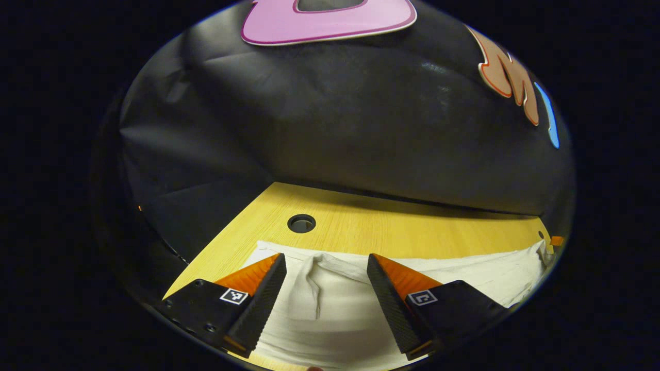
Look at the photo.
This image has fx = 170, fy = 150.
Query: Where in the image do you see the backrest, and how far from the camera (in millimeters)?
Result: can't see any backrest
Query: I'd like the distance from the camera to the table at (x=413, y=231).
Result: around 273 millimeters
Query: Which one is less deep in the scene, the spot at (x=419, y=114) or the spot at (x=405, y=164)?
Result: the spot at (x=419, y=114)
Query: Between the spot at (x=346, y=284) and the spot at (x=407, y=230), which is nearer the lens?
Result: the spot at (x=346, y=284)
